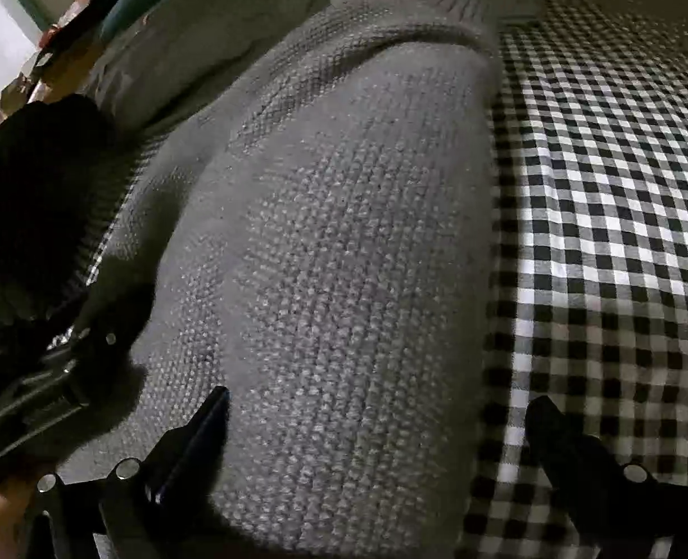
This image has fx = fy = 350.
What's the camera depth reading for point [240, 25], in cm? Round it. 29 centimetres
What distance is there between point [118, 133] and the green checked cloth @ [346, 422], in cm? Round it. I'd need a view that shows the green checked cloth, and this one doesn't.
